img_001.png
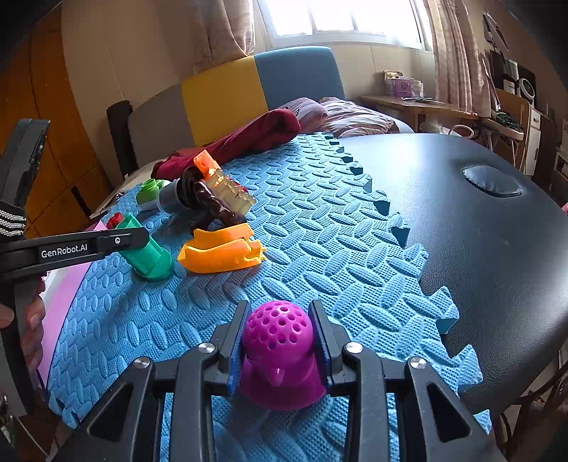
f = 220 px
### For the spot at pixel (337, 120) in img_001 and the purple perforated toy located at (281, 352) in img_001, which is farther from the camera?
My answer is the spot at pixel (337, 120) in img_001.

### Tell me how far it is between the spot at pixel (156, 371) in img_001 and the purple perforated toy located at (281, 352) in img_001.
approx 5cm

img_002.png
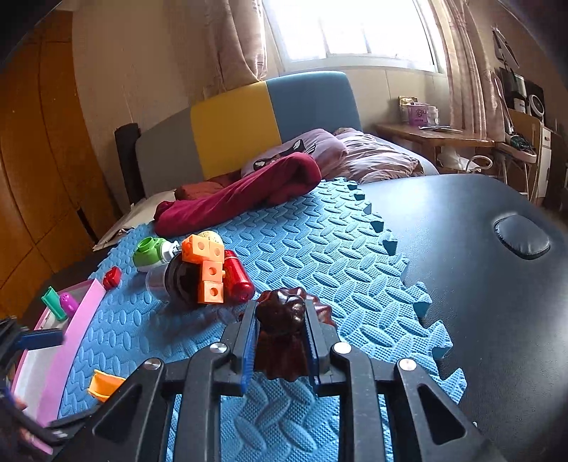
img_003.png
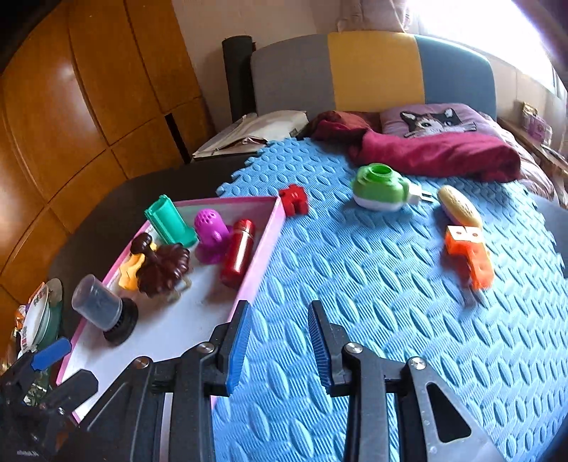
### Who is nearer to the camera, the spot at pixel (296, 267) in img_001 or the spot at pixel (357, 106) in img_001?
I'd say the spot at pixel (296, 267) in img_001.

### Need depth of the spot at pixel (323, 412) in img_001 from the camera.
The camera is 9cm from the spot at pixel (323, 412) in img_001.

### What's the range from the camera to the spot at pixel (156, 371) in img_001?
Looks like 6cm.

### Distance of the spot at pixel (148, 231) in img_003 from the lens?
Depth: 27cm.

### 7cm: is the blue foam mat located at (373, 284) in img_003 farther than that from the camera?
yes

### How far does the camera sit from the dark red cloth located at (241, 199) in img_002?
That's 35cm.

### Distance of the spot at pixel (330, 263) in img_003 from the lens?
Close to 19cm.

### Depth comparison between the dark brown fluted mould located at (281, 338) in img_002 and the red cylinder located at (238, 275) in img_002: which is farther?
I'd go with the red cylinder.

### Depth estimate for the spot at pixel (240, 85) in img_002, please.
Its depth is about 83cm.

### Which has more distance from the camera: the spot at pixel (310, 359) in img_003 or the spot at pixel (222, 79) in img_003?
The farther one is the spot at pixel (222, 79) in img_003.

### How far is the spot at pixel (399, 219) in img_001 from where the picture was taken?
I'd estimate 18cm.

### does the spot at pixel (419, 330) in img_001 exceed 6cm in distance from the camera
yes

